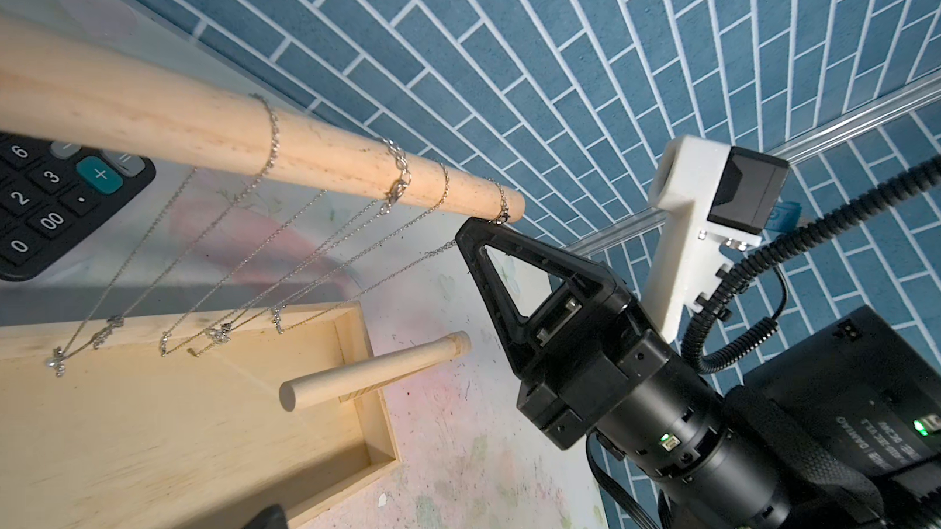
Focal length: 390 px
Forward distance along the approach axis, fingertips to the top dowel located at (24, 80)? 0.009 m
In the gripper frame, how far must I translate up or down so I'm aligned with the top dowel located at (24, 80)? up: 0.087 m
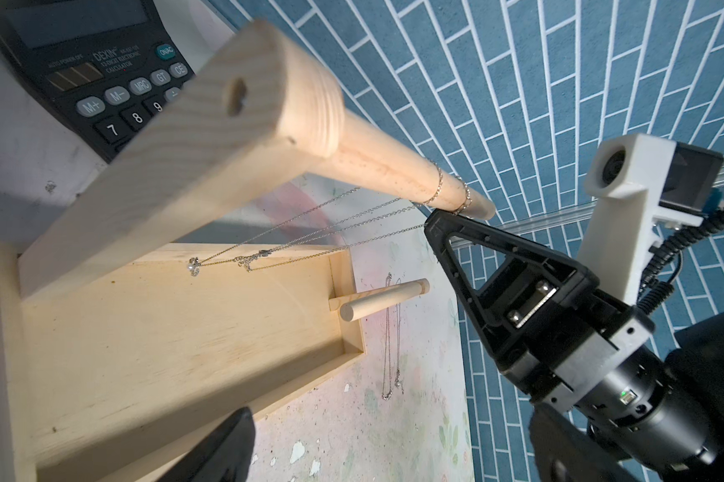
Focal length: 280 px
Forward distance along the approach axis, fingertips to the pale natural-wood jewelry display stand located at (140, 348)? 0.098 m
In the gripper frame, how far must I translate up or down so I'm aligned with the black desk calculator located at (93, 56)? up: 0.114 m
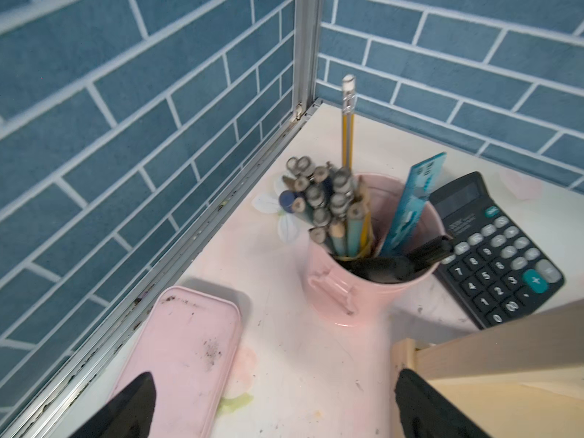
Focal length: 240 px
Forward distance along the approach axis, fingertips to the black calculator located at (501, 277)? 0.151 m
